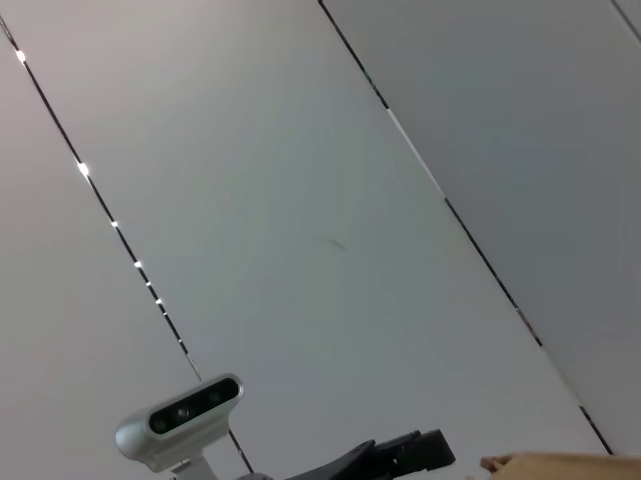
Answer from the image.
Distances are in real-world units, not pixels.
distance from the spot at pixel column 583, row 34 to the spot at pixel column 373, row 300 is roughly 0.412 m
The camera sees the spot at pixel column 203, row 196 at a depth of 0.844 m.
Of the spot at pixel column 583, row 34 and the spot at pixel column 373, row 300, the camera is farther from the spot at pixel column 373, row 300.
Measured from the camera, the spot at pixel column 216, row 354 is 0.791 m away.
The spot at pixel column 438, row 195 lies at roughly 0.886 m from the camera.
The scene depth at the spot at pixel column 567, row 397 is 0.825 m.
